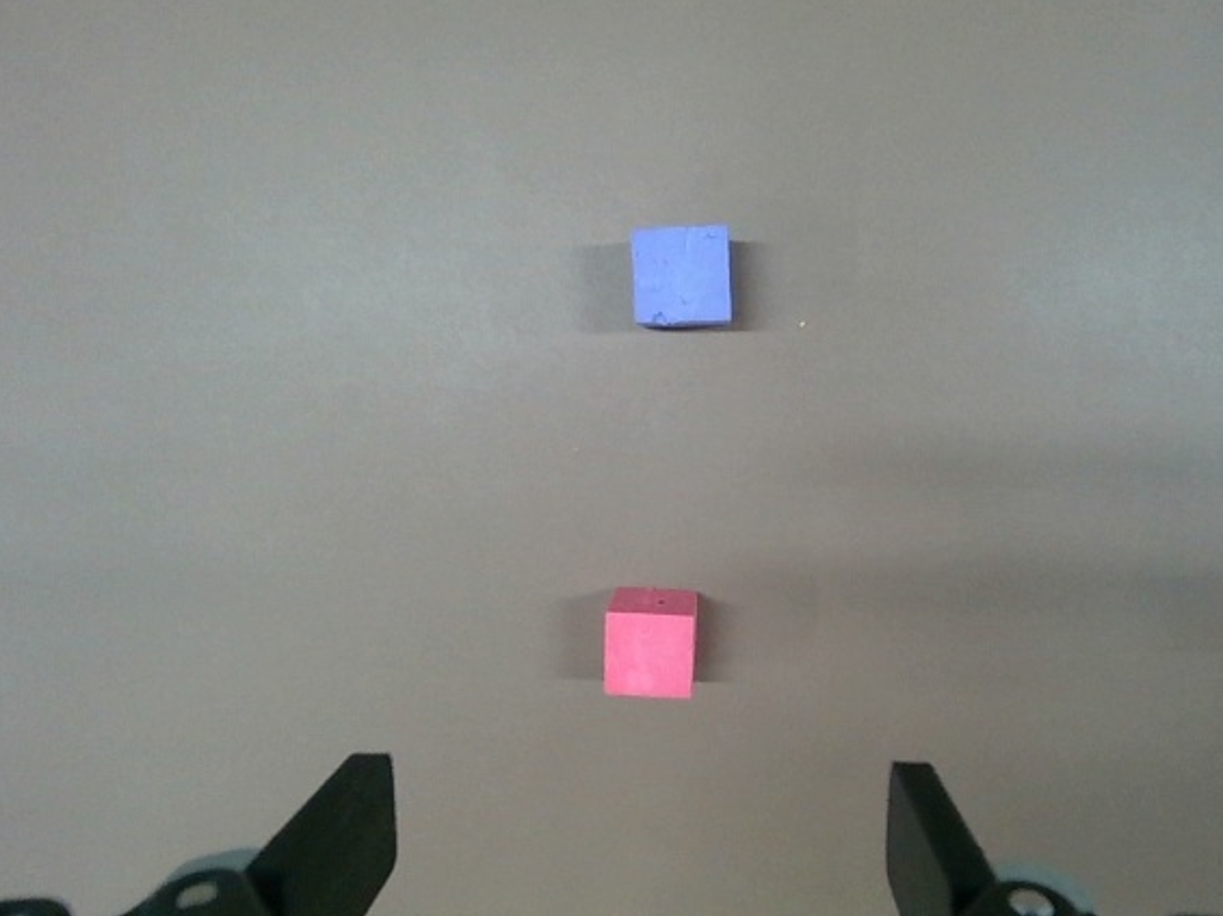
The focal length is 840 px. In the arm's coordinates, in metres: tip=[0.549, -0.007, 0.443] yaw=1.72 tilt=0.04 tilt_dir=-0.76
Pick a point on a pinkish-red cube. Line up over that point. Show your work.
Pinkish-red cube: pixel (652, 622)
Spot straight below the gripper: (701, 509)
Error right in the picture ≈ -0.033 m
Error up in the picture ≈ -0.069 m
Picture right, in the arm's axes = (cos(yaw), sin(yaw)) = (cos(1.72), sin(1.72)) = (-0.149, 0.989)
Picture up, in the arm's axes = (-sin(yaw), cos(yaw)) = (-0.989, -0.149)
Move = error right × picture right + error up × picture up = -0.033 × (-0.149, 0.989) + (-0.069) × (-0.989, -0.149) = (0.073, -0.022) m
Target = tip + move = (0.549, -0.007) + (0.073, -0.022) = (0.622, -0.029) m
Length of the move = √(0.073² + (-0.022)²) = 0.076 m
Lined up before the move (within 0.02 m)? 0.076 ≥ 0.02, so no
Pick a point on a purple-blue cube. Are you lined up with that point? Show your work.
Purple-blue cube: pixel (680, 265)
Spot straight below the gripper: (701, 509)
Error right in the picture ≈ -0.009 m
Error up in the picture ≈ 0.162 m
Picture right, in the arm's axes = (cos(yaw), sin(yaw)) = (cos(1.72), sin(1.72)) = (-0.149, 0.989)
Picture up, in the arm's axes = (-sin(yaw), cos(yaw)) = (-0.989, -0.149)
Move = error right × picture right + error up × picture up = -0.009 × (-0.149, 0.989) + 0.162 × (-0.989, -0.149) = (-0.159, -0.033) m
Target = tip + move = (0.549, -0.007) + (-0.159, -0.033) = (0.390, -0.040) m
Length of the move = √((-0.159)² + (-0.033)²) = 0.162 m
Lined up (within 0.02 m)? 0.162 ≥ 0.02, so no
